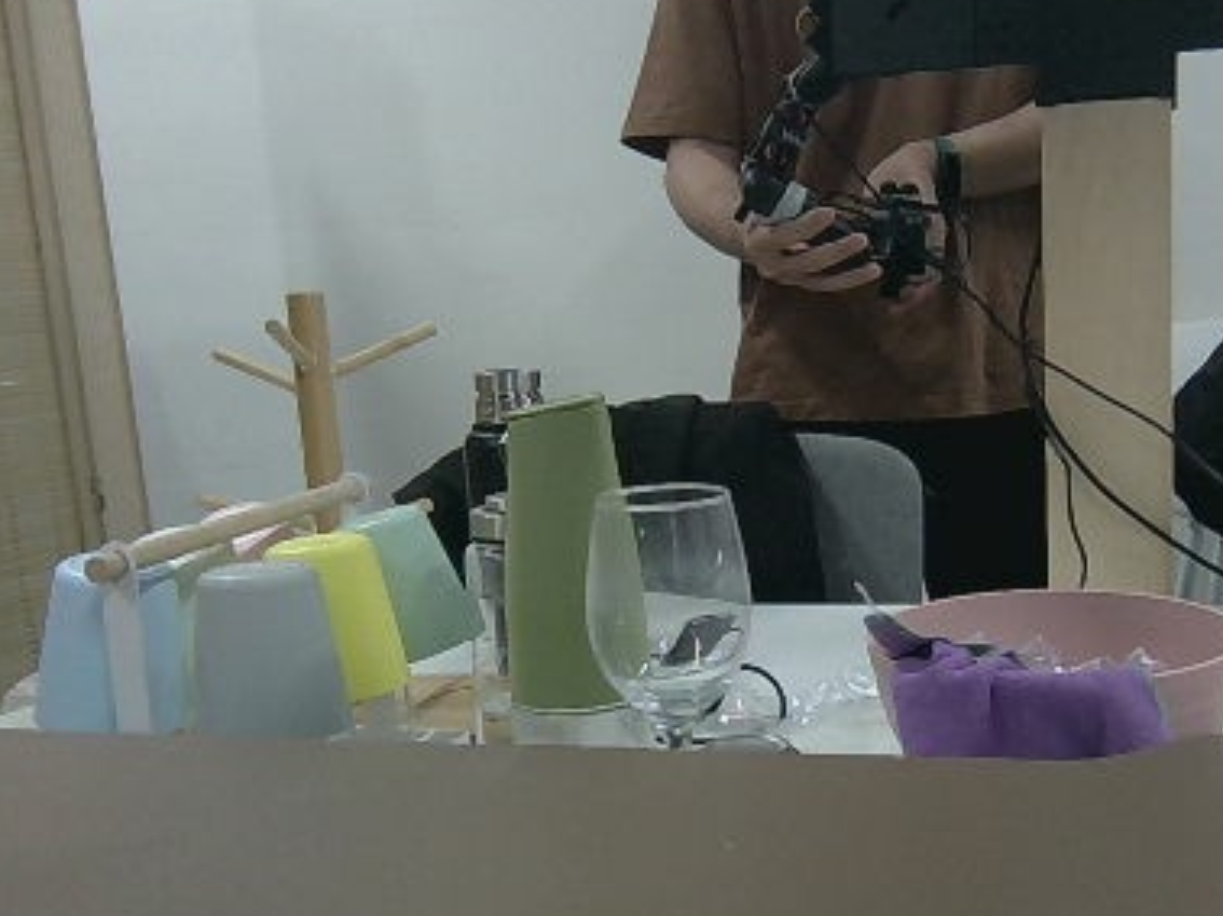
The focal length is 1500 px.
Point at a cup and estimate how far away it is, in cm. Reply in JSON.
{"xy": [266, 671], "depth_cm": 71.8}
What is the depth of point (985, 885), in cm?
46.8
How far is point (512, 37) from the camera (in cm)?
249.7
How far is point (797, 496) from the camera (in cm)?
140.6
